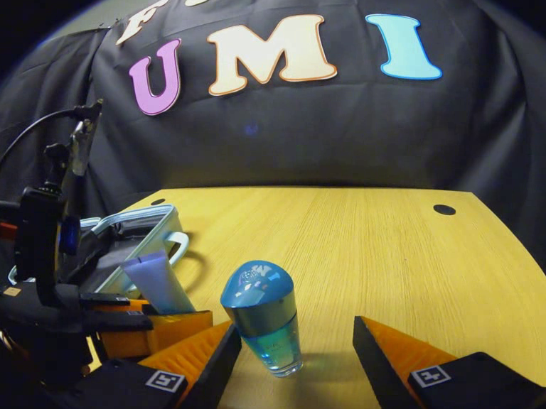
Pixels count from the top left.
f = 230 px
Tell me the distance from the camera to the spot at pixel (158,211).
=> 18.1 inches
What's the straight distance from the spot at pixel (458,194) over to the spot at pixel (352,351)?
=> 22.4 inches
I need to know which is nearer the camera, the spot at pixel (458,194) or the spot at pixel (352,351).
=> the spot at pixel (352,351)
Please report the distance between the lens and the spot at pixel (350,170).
=> 23.9 inches
Which of the spot at pixel (412,157) and the spot at pixel (161,302) is the camera farther from?
=> the spot at pixel (412,157)
I want to know how far the spot at pixel (424,154) is from the camera.
=> 20.5 inches
